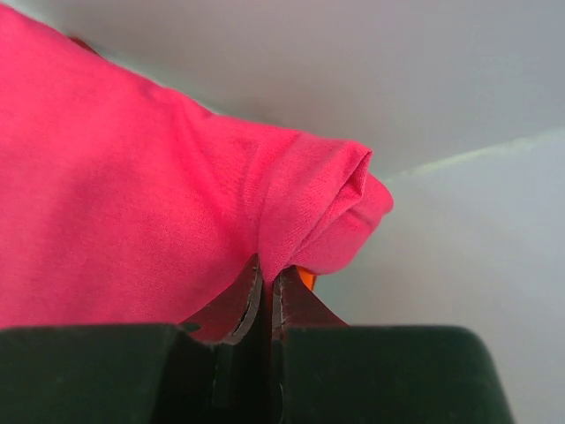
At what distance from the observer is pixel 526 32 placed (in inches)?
5.63

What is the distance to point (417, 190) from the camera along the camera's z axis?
0.893 ft

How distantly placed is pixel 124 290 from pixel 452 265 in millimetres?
188

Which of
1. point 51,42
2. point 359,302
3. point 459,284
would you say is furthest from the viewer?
point 359,302

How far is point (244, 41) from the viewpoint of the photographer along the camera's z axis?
186mm

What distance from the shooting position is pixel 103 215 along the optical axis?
16.7 centimetres

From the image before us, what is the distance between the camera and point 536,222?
18.4cm

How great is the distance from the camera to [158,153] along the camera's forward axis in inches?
6.89

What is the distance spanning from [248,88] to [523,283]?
0.636 feet

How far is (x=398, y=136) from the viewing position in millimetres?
241

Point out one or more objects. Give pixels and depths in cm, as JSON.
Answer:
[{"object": "magenta-pink t-shirt", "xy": [132, 177], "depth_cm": 17.1}]

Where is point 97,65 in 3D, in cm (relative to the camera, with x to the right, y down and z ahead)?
(-10.0, -8.0, 18.6)

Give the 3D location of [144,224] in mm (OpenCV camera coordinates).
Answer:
(-67, 5, 166)

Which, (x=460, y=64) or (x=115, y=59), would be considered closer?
(x=460, y=64)

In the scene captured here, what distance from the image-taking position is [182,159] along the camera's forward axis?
6.81 inches

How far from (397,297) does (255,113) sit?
16.6cm

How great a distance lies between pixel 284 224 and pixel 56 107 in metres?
0.138

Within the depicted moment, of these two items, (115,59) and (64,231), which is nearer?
(64,231)
